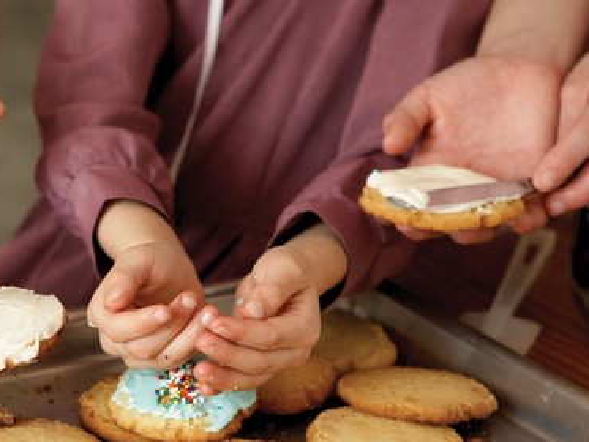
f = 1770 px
What depth would a depth sensor at the camera report for the cookie with sprinkles at <177, 406>, in m? Use a full sentence.
Answer: Looking through the camera, the cookie with sprinkles at <177, 406> is about 0.897m away.
What is the distance between the butter knife at <465, 194> and the cookie with sprinkles at <177, 406>, measured point to point, in m? Use a full sentence.
Answer: Measured in 3D, the distance from the butter knife at <465, 194> to the cookie with sprinkles at <177, 406> is 0.194m.
